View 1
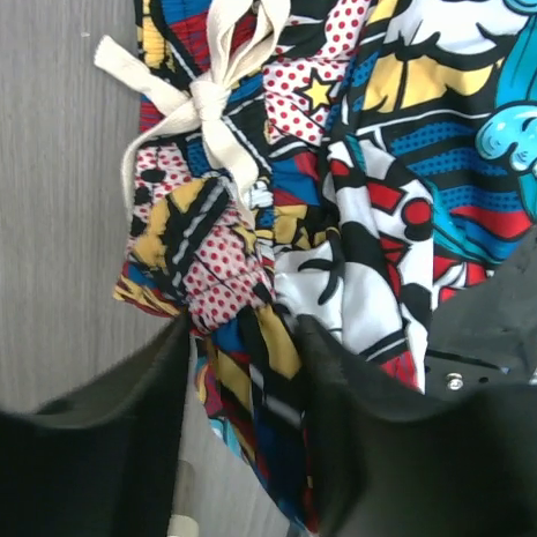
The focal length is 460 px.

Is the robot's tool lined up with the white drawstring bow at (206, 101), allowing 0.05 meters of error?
Yes.
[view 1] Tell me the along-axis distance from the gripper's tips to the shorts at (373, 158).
0.089 meters.
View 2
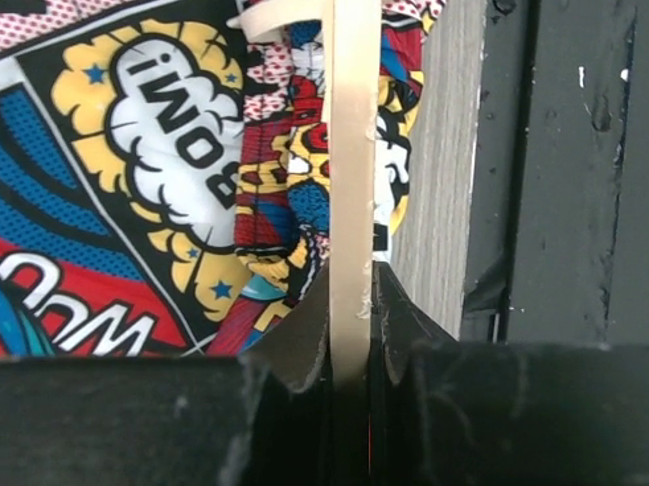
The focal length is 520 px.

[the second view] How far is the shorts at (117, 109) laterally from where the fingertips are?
Left 0.129 meters.
